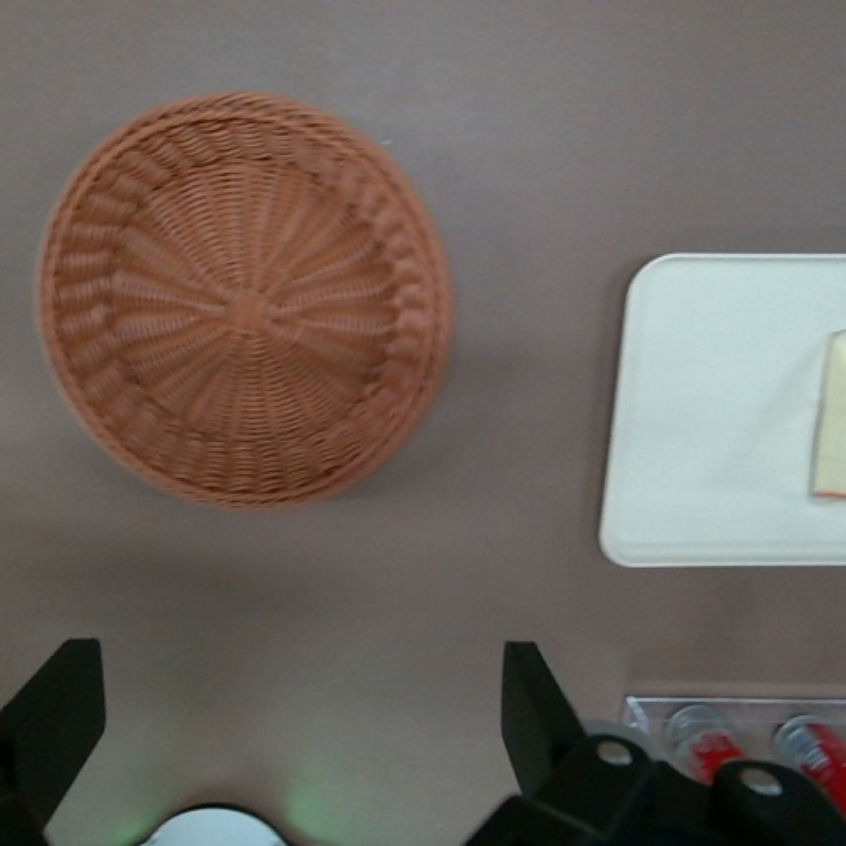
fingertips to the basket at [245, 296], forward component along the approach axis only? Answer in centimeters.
37.6 centimeters
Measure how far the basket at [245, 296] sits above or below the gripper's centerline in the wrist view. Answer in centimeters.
up: 9.4 centimeters
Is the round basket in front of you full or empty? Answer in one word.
Empty
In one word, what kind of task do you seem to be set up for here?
Pick-and-place
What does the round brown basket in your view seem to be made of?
It seems to be made of woven wicker.
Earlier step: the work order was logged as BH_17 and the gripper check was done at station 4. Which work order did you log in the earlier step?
Work order BH_17
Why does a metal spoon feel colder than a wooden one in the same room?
Metal conducts heat away from your hand faster than wood does.
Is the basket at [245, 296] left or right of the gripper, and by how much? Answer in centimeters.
left: 7.2 centimeters
